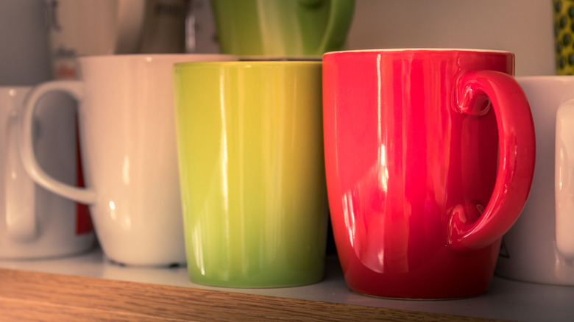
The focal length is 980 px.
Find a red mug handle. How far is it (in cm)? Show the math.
Location: (507, 157)
Edges: (489, 244), (504, 73)
Apparent size = √((504 − 489)² + (244 − 73)²) = 172 px
True size ≈ 7.1 cm
Depth = focal length × true size ÷ apparent size = 980 × 7.1 ÷ 172 = 40.5 cm
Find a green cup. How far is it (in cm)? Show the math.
Location: (251, 171)
Edges: (242, 63), (262, 286)
Apparent size = √((262 − 242)² + (286 − 63)²) = 224 px
True size ≈ 10.7 cm
Depth = focal length × true size ÷ apparent size = 980 × 10.7 ÷ 224 = 46.8 cm
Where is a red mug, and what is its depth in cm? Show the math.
Location: (424, 166)
Edges: (420, 296), (427, 49)
Apparent size = √((427 − 420)² + (296 − 49)²) = 247 px
True size ≈ 10.8 cm
Depth = focal length × true size ÷ apparent size = 980 × 10.8 ÷ 247 = 42.9 cm
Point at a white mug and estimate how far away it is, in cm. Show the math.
Location: (123, 154)
Edges: (110, 56), (140, 265)
Apparent size = √((140 − 110)² + (265 − 56)²) = 211 px
True size ≈ 11.1 cm
Depth = focal length × true size ÷ apparent size = 980 × 11.1 ÷ 211 = 51.6 cm
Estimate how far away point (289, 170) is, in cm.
47.0
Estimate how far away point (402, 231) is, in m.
0.43
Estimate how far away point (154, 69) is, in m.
0.51
